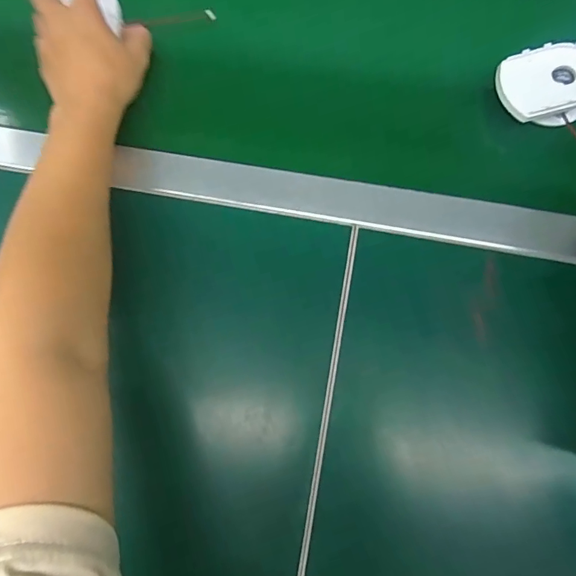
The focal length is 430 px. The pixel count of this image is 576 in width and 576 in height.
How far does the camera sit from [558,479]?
20.24 inches

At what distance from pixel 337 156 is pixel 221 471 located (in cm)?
36.2

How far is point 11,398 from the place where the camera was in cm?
20.9

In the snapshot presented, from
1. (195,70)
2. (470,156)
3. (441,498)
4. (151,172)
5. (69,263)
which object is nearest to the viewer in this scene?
(69,263)

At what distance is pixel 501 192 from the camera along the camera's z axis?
16.32 inches

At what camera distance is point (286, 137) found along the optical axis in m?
0.517

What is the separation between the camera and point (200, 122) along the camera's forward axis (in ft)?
1.688

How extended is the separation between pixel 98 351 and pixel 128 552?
0.191m

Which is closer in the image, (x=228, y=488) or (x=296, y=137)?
(x=228, y=488)

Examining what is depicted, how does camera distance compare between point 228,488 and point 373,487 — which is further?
point 373,487

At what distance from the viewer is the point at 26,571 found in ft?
0.520

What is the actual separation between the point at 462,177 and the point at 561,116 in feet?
0.294

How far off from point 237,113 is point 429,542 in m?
0.616

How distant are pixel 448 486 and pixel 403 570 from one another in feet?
0.446

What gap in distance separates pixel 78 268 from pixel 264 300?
0.210m

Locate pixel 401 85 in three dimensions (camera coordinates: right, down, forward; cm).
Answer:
(11.7, -21.0, 44.5)

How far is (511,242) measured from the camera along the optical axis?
1.189 feet

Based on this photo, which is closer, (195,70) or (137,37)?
(137,37)

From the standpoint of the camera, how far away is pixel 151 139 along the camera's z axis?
0.503 meters

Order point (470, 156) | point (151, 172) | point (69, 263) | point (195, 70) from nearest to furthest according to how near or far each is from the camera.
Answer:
point (69, 263) → point (151, 172) → point (470, 156) → point (195, 70)

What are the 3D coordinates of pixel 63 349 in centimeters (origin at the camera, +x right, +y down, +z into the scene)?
(-12.5, 3.4, 23.5)

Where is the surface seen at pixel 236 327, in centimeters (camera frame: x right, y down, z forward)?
(-5.3, 3.9, 44.1)

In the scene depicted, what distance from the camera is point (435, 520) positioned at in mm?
596
